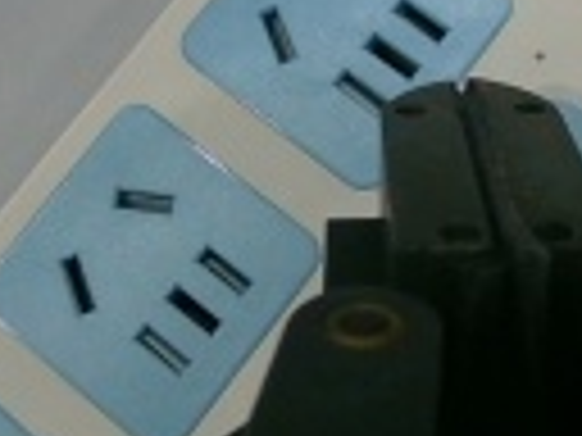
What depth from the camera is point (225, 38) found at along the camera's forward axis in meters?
0.14

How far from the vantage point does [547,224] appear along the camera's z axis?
79mm

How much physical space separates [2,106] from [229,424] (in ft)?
0.24

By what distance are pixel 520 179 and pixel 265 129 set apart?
0.05 metres

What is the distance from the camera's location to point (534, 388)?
0.257ft

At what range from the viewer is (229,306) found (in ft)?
0.43

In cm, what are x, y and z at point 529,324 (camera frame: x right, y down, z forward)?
(1.9, 0.8, 7.7)

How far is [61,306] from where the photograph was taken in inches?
5.30

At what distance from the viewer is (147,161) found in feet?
0.44

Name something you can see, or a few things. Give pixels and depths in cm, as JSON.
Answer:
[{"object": "power strip", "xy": [193, 233], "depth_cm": 13.3}]

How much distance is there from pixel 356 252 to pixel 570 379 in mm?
22

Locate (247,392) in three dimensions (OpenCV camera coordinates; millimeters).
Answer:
(-5, 22, 130)

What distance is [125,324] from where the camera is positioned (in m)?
0.13

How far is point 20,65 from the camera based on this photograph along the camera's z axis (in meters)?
0.17
